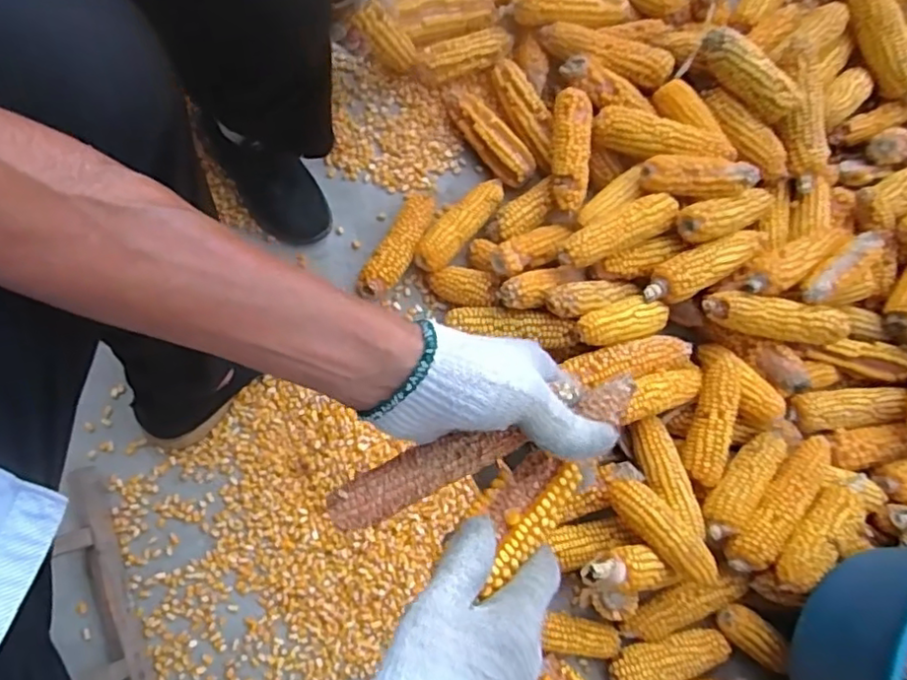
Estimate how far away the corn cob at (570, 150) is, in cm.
80.2
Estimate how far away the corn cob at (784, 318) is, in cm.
73.8
